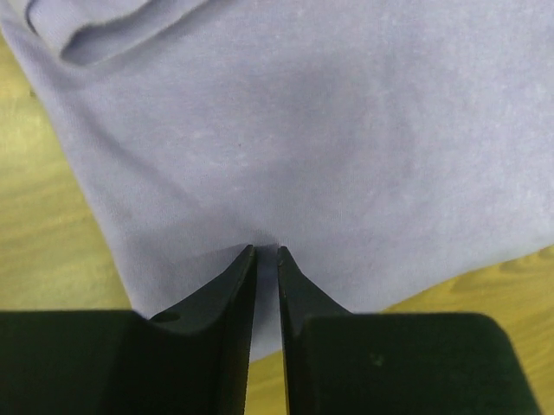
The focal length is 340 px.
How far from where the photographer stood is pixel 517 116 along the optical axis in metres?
0.160

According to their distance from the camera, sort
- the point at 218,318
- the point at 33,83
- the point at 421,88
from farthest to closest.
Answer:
the point at 421,88 > the point at 33,83 > the point at 218,318

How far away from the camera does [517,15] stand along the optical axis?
0.147 meters

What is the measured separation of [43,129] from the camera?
12.1 cm

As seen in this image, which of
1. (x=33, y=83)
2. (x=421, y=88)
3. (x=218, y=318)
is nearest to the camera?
(x=218, y=318)

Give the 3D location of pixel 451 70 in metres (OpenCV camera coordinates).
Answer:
(0.077, -0.063, 0.151)

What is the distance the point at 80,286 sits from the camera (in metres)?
0.137

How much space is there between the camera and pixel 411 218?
0.163 m

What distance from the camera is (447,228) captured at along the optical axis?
0.547 ft

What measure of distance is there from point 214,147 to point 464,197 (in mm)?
122

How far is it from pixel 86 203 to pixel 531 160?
20.3cm

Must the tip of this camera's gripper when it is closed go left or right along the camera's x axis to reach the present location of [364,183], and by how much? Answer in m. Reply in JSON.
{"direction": "right", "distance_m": 0.045}

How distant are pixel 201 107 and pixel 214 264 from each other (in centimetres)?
6.3

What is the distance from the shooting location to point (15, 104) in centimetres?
11.7

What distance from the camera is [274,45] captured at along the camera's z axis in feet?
0.425

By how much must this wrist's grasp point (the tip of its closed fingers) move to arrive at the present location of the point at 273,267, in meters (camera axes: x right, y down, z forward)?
(0.004, 0.006, 0.002)

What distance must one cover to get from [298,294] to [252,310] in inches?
1.83

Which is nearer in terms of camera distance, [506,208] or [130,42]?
[130,42]

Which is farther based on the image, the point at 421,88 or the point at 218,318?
the point at 421,88

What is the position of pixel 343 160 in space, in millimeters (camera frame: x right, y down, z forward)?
(28, -22, 149)

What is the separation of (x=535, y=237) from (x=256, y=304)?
0.493ft

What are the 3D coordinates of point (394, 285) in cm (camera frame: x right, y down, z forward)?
(5.7, 3.7, 16.7)

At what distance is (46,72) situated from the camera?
115 millimetres

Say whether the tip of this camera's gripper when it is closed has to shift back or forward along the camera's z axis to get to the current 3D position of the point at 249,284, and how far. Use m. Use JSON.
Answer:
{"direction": "back", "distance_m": 0.029}

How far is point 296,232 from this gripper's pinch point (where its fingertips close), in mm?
17

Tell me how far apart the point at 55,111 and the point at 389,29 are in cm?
13.2
